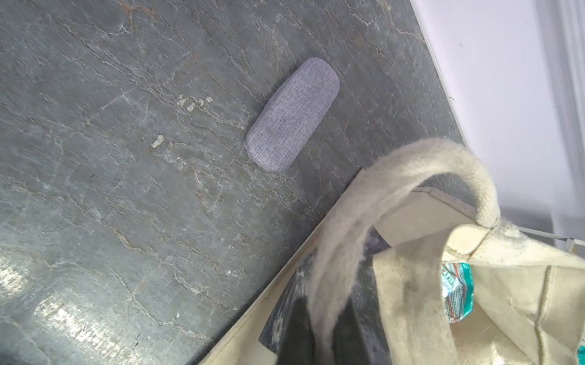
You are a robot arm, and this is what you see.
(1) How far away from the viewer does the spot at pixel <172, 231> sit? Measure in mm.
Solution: It's roughly 310 mm from the lens.
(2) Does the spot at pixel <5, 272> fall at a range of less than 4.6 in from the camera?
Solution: no
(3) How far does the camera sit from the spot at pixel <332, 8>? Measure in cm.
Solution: It's 38.3 cm away.
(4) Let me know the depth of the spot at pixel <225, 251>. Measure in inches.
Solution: The camera is 13.3 in from the spot at pixel <225, 251>.
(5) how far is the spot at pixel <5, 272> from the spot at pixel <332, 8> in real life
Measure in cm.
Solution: approx 44.7 cm
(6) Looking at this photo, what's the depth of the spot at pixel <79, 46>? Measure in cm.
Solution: Its depth is about 25.7 cm.
